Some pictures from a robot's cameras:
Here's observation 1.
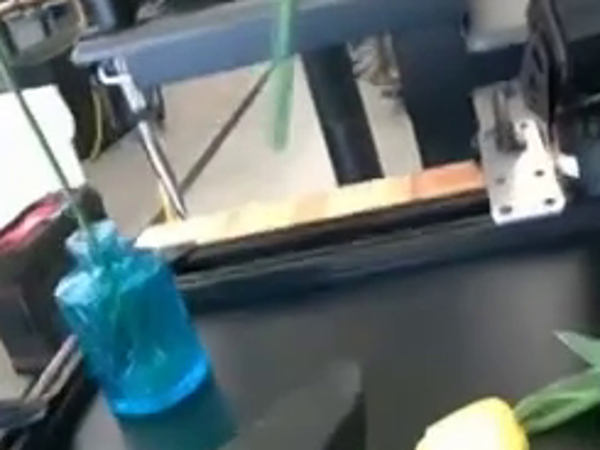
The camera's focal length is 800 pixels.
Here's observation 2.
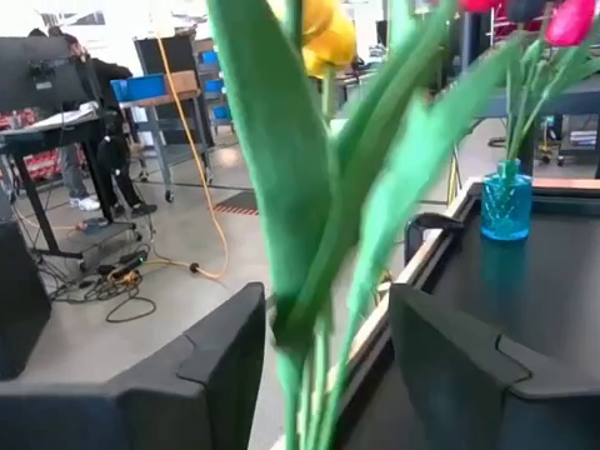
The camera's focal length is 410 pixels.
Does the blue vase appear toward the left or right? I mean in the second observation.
right
